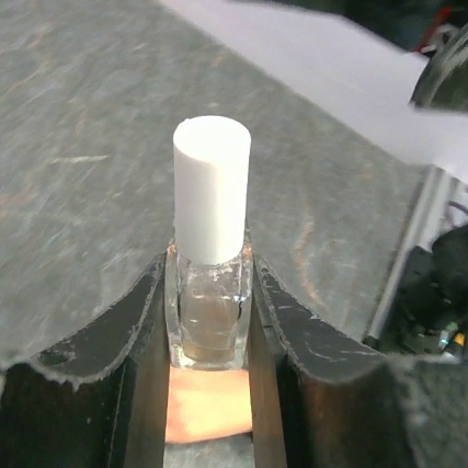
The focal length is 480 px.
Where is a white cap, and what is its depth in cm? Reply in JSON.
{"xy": [210, 136], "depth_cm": 9.4}
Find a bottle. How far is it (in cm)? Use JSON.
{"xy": [210, 264], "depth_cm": 11.0}
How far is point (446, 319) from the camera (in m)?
0.537
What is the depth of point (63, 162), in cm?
54.9
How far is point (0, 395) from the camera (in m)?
0.032
